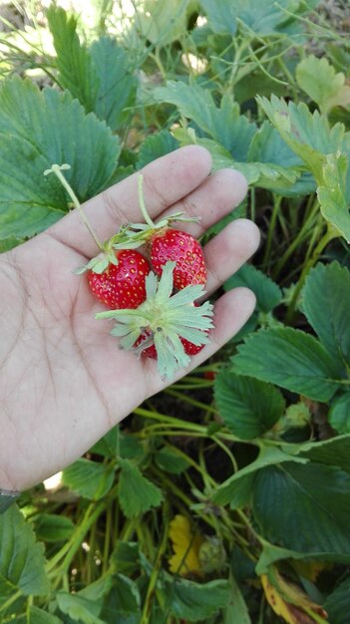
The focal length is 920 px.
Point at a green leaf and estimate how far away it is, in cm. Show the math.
Location: (288, 362)
Opposite edges: (238, 345), (339, 380)
Apparent size = √((339 − 238)² + (380 − 345)²) = 107 px
Physical size ≈ 5.6 cm
Depth = focal length × physical size / apparent size = 920 × 5.6 / 107 = 48.1 cm
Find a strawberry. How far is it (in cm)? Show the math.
Location: (165, 322)
Opposite edges: (122, 348), (207, 301)
Apparent size = √((207 − 122)² + (348 − 301)²) = 97 px
Physical size ≈ 4.5 cm
Depth = focal length × physical size / apparent size = 920 × 4.5 / 97 = 42.7 cm
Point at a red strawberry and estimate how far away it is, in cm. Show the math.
Location: (122, 281)
Opposite edges: (102, 301), (145, 258)
Apparent size = √((145 − 102)² + (301 − 258)²) = 61 px
Physical size ≈ 3.0 cm
Depth = focal length × physical size / apparent size = 920 × 3.0 / 61 = 45.2 cm
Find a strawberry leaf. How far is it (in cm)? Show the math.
Location: (93, 70)
Opposite edges: (48, 9), (127, 118)
Apparent size = √((127 − 48)² + (118 − 9)²) = 135 px
Physical size ≈ 7.7 cm
Depth = focal length × physical size / apparent size = 920 × 7.7 / 135 = 52.5 cm
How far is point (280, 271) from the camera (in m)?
0.61
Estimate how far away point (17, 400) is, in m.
0.45
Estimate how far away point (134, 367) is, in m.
0.48
